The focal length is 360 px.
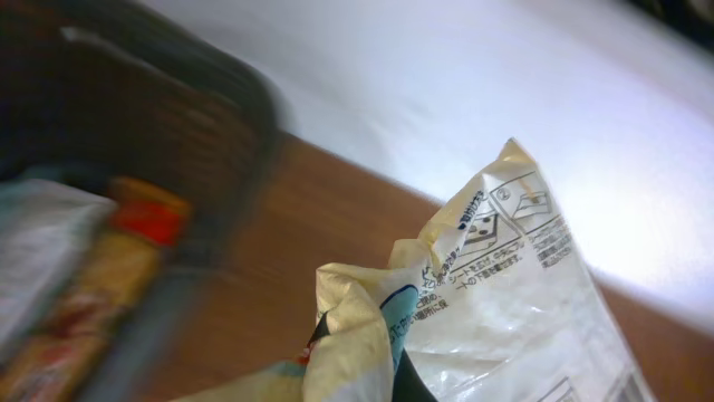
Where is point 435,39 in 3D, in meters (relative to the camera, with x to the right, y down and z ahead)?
(0.096, -0.200, 0.445)

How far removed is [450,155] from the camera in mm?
595

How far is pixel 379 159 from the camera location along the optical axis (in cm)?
63.7

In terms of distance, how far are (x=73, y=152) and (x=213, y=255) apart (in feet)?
0.711

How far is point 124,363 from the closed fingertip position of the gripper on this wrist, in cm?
41.0

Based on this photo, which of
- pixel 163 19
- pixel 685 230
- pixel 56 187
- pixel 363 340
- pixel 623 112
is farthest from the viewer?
pixel 685 230

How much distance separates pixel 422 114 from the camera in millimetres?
541

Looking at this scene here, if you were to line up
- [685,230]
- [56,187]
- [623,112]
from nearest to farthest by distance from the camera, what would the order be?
[56,187] → [623,112] → [685,230]

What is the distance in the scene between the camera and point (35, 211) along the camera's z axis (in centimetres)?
40.5

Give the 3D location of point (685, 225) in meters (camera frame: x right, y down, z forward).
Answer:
(0.548, 0.038, 0.599)

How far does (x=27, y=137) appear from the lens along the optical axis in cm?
43.5

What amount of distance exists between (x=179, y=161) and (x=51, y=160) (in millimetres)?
143

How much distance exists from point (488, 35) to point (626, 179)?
0.330 m

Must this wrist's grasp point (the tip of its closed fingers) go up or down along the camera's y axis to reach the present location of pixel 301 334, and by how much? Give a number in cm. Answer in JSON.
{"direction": "down", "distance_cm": 14.7}

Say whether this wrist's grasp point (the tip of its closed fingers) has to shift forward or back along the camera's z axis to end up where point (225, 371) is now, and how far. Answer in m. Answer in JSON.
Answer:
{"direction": "forward", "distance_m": 0.344}

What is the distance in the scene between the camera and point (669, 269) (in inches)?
27.77

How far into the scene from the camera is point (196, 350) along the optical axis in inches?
17.25

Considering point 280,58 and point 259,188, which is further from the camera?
point 259,188

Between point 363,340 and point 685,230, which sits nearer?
point 363,340

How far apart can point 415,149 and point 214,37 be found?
34.4 centimetres

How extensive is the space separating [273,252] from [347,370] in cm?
48.3

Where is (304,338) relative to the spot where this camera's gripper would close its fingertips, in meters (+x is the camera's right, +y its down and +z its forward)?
(-0.073, 0.152, 0.397)

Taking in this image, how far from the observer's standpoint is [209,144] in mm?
559

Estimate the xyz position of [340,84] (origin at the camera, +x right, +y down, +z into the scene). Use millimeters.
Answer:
(-25, -172, 528)

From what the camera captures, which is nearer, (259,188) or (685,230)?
(259,188)

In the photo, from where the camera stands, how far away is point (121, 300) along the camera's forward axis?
0.408m

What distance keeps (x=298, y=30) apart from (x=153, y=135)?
254 mm
